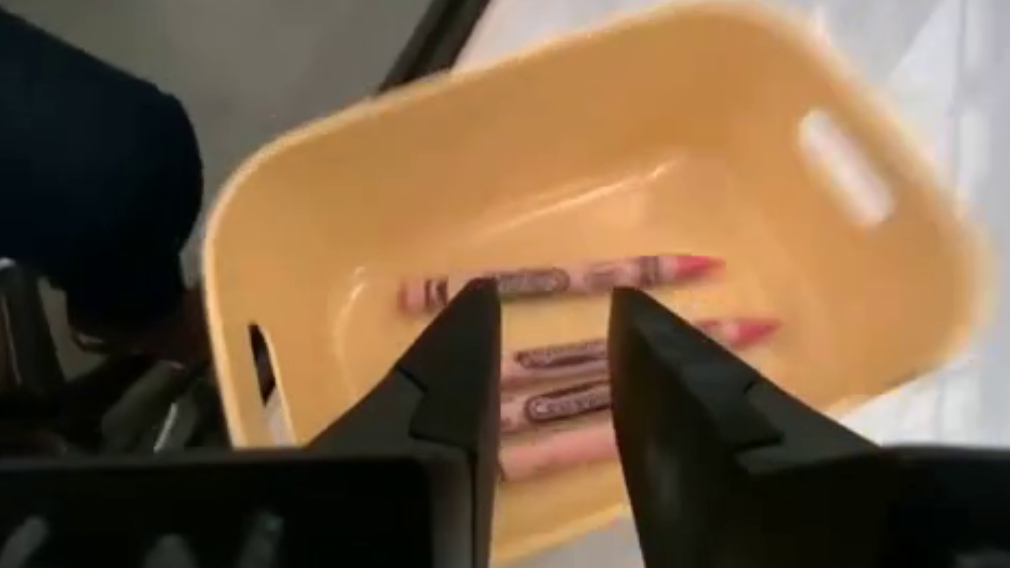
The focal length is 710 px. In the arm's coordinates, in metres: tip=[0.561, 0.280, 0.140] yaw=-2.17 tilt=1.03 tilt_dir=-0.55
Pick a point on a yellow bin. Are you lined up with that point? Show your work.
Yellow bin: pixel (332, 161)
Where the gripper would land if it went straight down: (557, 488)
Error right in the image ≈ -0.052 m
Error up in the image ≈ 0.064 m
Image right, in the arm's axes = (cos(yaw), sin(yaw)) = (cos(-2.17), sin(-2.17)) = (-0.564, -0.826)
Image up, in the arm's axes = (-sin(yaw), cos(yaw)) = (0.826, -0.564)
Move = error right × image right + error up × image up = -0.052 × (-0.564, -0.826) + 0.064 × (0.826, -0.564) = (0.082, 0.007) m
Target = tip + move = (0.561, 0.280) + (0.082, 0.007) = (0.643, 0.287) m
Length of the move = √(0.082² + 0.007²) = 0.082 m
Lined up (within 0.02 m)? 0.082 ≥ 0.02, so no
